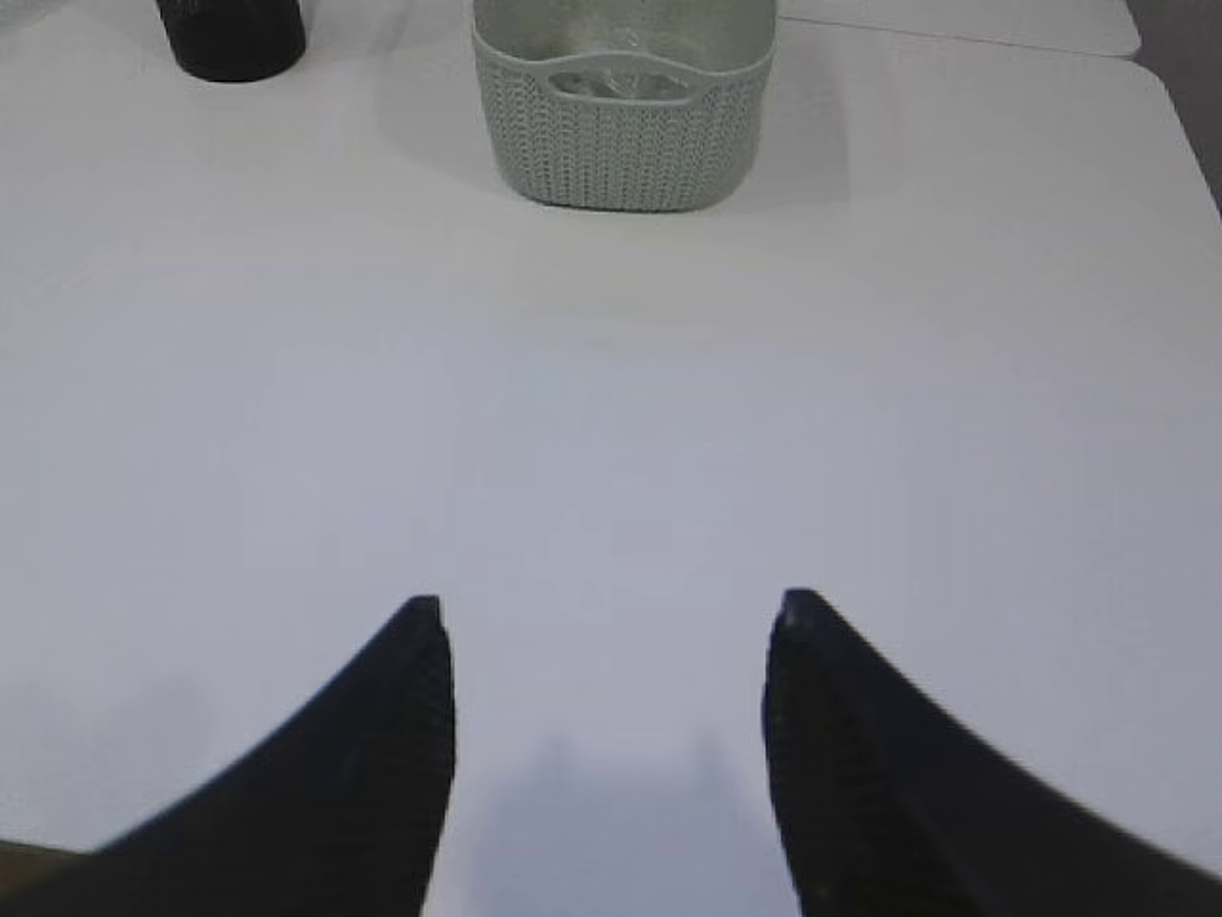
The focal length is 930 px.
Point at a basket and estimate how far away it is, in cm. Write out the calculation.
Location: (621, 115)
Edge pixels: (482, 106), (760, 106)
Apparent size = 760 - 482 = 278 px
Real size: about 13.8 cm
Distance = focal length * real size / apparent size = 930 * 13.8 / 278 = 46.2 cm
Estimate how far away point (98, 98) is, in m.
0.544
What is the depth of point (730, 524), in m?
0.390
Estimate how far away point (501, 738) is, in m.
0.331
